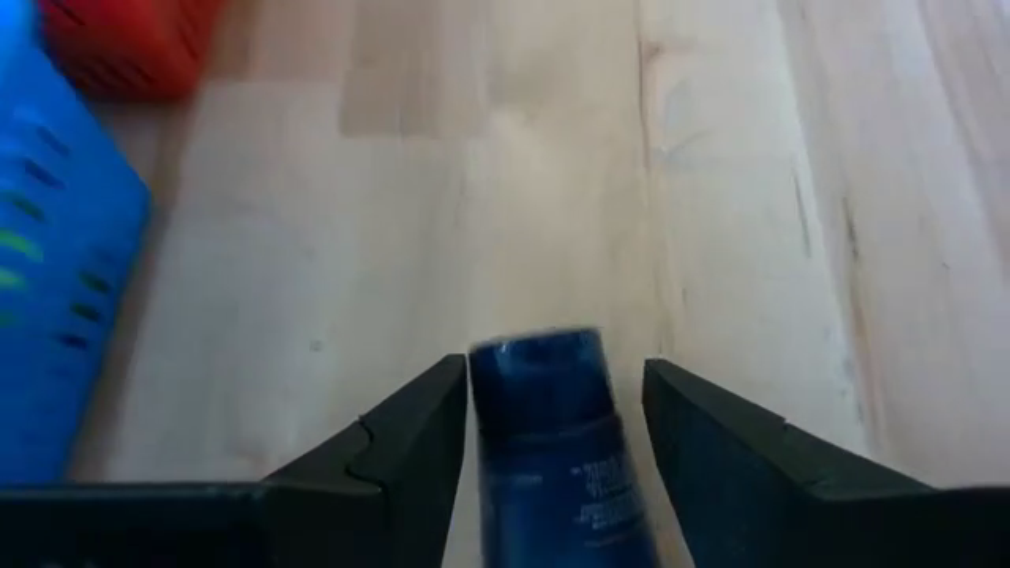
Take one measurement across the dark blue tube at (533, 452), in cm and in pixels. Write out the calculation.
Actual span ≈ 2.9 cm
Edge pixels: (481, 456), (625, 447)
Span in the image = √((625 − 481)² + (456 − 447)²) = 144 px
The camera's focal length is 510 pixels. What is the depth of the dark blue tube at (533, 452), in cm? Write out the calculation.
Distance from the camera = focal length × actual span / span in the image = 510 × 2.9 / 144 = 10.3 cm
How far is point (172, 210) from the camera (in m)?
0.141
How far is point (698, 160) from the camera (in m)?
0.144
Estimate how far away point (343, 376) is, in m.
0.126
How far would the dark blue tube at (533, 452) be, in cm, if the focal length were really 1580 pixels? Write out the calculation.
Distance from the camera = focal length × actual span / span in the image = 1580 × 2.9 / 144 = 31.8 cm
